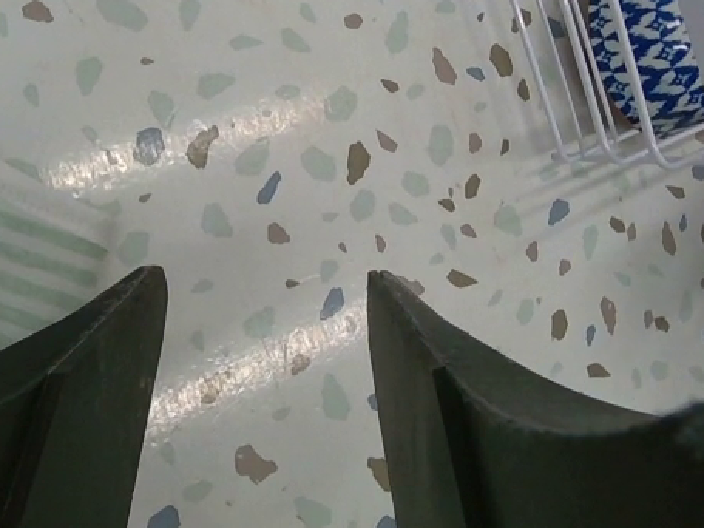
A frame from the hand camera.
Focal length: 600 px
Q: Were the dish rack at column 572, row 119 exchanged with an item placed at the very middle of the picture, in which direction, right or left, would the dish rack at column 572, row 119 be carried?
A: Left.
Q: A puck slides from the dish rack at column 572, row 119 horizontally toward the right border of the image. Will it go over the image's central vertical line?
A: No.
